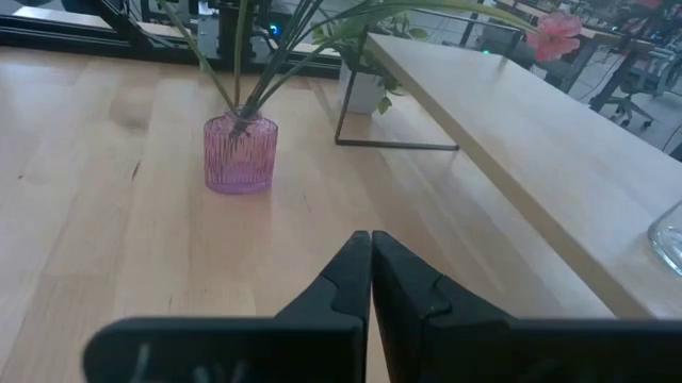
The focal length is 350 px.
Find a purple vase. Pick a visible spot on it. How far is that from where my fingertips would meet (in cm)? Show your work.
Where the fingertips would meet: at (373, 248), depth ~ 10.9 cm
Purple vase: at (238, 155), depth ~ 30.7 cm
Ahead = object depth - fingertip depth = 30.7 - 10.9 = 19.8 cm
Right of the fingertips ~ -10.0 cm
Down from the fingertips ~ -4.8 cm
Straight-line distance = sqrt(ahead**2 + right**2 + down**2) = sqrt(19.8**2 + (-10.0)**2 + (-4.8)**2) = 22.7 cm
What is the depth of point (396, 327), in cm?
7.5
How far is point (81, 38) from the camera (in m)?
0.496
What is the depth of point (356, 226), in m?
0.350
